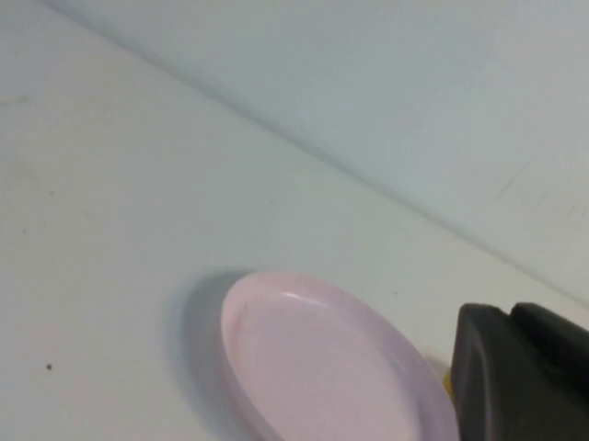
Estimate how far from the lens the surface at x=47, y=118 is.
=> 47.5 centimeters
Determine whether the surface at x=586, y=217 or the surface at x=24, y=21 is closer to the camera.
=> the surface at x=24, y=21
Camera distance of the surface at x=65, y=209?
=> 38.7 centimeters
What distance separates the surface at x=35, y=353 from the camera?
=> 28.0 centimeters
So how far away from us is the surface at x=188, y=28 in this picture?
=> 67.7 centimeters
